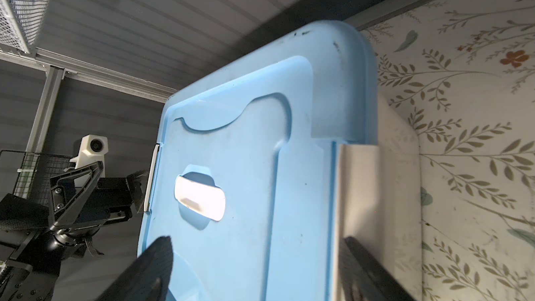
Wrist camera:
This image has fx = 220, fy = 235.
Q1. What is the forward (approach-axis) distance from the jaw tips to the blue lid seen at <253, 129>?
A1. About 8.2 centimetres.

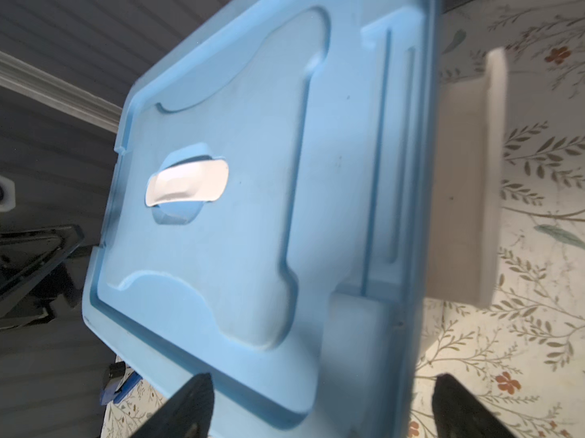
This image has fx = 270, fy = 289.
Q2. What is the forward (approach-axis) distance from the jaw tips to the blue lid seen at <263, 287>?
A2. About 3.8 centimetres.

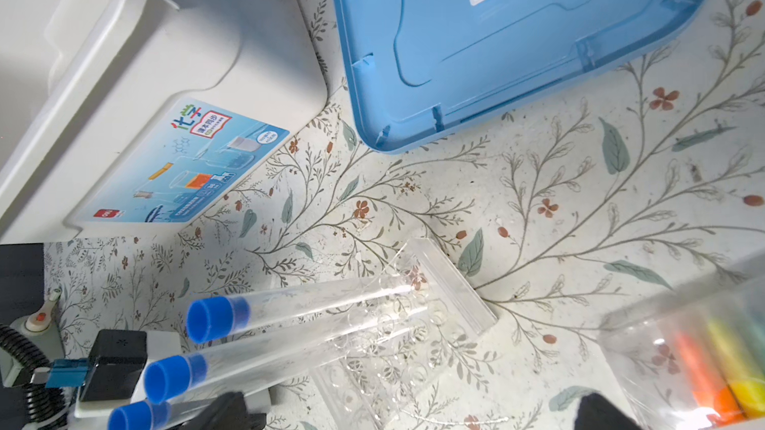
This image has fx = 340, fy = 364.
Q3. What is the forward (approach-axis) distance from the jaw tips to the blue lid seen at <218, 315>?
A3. About 4.0 centimetres.

